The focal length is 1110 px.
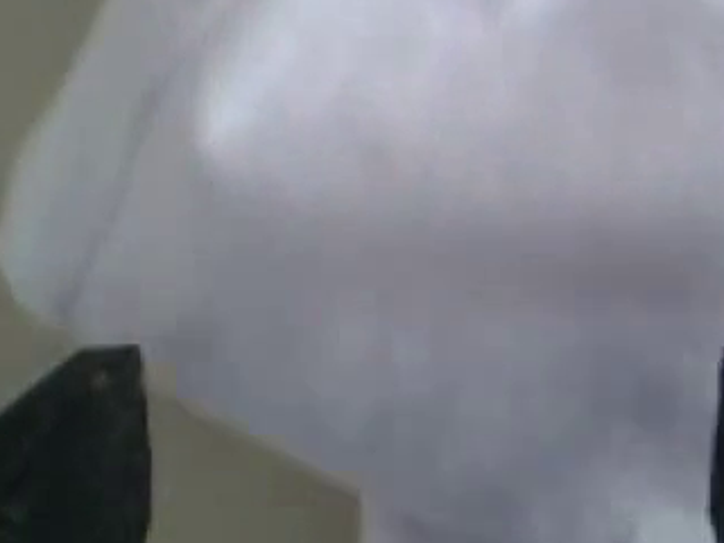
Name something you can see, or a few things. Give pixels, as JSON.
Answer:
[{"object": "shirt", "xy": [476, 159]}]

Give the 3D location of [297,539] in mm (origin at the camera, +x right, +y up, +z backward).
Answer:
(-10, -40, -177)

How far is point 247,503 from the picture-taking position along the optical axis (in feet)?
0.57

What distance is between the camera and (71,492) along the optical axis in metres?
0.10

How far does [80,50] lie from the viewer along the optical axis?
161mm

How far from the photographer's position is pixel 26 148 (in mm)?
161

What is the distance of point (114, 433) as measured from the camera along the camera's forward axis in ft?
0.36

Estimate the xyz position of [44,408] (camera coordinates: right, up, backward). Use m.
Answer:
(-0.028, -0.012, -0.103)

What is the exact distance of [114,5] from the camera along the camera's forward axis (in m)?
0.16

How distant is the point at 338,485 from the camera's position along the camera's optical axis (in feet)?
0.58

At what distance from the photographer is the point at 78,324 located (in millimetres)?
163
